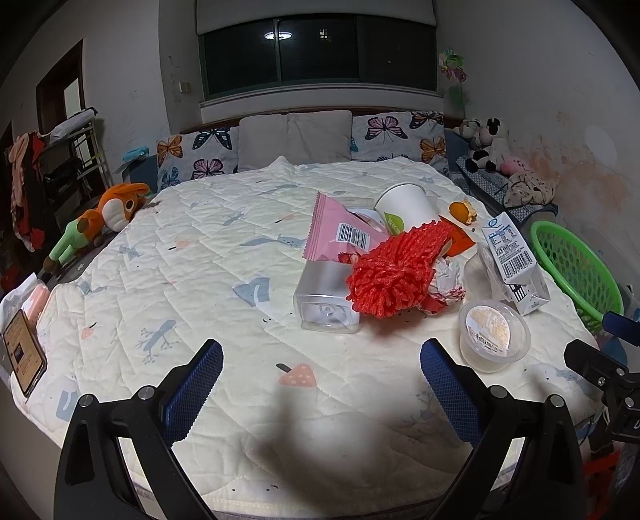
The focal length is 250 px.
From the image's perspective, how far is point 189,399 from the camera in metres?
0.07

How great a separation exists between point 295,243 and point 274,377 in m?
0.19

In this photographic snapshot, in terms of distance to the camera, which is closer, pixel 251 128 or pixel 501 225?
pixel 501 225

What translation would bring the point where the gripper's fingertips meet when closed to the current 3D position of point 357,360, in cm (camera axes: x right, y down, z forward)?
(3.1, 3.6, 5.8)

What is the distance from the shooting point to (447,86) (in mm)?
1388

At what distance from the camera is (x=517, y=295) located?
0.18m

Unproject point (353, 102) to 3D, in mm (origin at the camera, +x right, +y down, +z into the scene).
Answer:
(276, -1352, 1615)

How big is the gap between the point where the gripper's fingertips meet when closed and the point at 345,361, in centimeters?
7.2

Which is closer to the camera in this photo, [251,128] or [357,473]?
[357,473]

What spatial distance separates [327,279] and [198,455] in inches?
6.91

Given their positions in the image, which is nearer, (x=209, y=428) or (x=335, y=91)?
(x=209, y=428)

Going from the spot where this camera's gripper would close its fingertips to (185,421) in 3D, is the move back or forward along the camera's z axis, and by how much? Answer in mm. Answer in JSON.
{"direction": "back", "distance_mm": 65}

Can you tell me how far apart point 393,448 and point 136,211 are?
0.67 metres

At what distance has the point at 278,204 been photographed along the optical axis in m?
0.42

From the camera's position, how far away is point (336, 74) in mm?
1558

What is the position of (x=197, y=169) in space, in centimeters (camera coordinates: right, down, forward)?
(-62.9, -53.5, 108.7)

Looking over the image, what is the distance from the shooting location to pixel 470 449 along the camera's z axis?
0.384 feet

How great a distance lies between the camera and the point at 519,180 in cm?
81.6

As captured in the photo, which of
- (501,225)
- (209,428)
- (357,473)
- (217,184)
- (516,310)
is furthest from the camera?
(217,184)

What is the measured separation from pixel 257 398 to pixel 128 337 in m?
0.17

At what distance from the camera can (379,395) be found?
0.16m

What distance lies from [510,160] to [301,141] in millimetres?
1103

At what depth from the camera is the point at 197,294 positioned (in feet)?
0.85

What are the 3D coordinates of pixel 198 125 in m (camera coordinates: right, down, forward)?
(-0.937, -1.135, 1.495)

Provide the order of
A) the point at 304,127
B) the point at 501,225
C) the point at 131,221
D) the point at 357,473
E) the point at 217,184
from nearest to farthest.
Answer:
the point at 357,473 → the point at 501,225 → the point at 131,221 → the point at 217,184 → the point at 304,127

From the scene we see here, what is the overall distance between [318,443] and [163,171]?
1.47m

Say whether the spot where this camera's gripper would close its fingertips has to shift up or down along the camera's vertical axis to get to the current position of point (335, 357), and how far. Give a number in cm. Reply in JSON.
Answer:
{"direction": "down", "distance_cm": 3.4}
